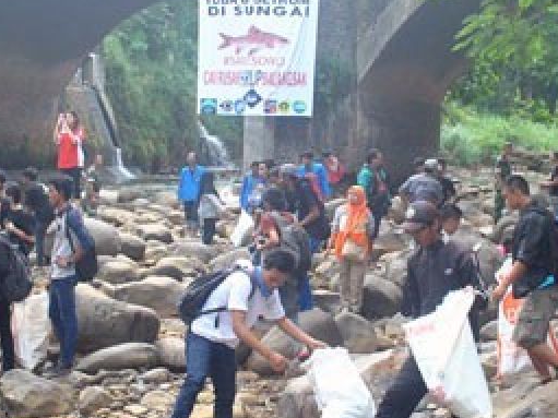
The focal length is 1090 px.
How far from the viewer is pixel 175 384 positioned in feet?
25.2

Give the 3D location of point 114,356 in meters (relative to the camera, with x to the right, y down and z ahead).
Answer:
(-1.20, 1.07, 7.88)

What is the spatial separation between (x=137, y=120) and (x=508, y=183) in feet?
87.8

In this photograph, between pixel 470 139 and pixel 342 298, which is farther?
pixel 470 139

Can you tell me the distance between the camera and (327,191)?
1342cm

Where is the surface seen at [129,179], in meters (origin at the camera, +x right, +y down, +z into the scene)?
(-3.87, -0.76, 27.90)

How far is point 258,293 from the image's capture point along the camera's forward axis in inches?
212

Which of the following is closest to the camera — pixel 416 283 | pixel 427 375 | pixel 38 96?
pixel 427 375

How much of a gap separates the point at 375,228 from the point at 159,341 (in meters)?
3.12

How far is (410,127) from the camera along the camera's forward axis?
21.9 m

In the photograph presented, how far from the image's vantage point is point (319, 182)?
12.3 m

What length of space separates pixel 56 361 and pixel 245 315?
10.4 feet

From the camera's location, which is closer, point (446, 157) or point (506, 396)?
point (506, 396)

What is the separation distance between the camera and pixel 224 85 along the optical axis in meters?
16.8

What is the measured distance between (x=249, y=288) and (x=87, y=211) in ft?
39.2

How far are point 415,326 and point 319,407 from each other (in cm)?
114

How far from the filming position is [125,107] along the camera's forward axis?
32555 mm

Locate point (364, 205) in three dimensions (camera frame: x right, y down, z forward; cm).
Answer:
(73, -3, 942)

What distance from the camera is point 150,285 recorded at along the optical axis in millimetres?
9905

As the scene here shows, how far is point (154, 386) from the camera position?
758cm

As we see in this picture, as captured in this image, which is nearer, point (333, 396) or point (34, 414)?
point (333, 396)

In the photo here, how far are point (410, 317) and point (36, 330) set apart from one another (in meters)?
3.00

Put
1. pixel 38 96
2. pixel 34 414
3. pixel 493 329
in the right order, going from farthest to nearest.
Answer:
pixel 38 96, pixel 493 329, pixel 34 414
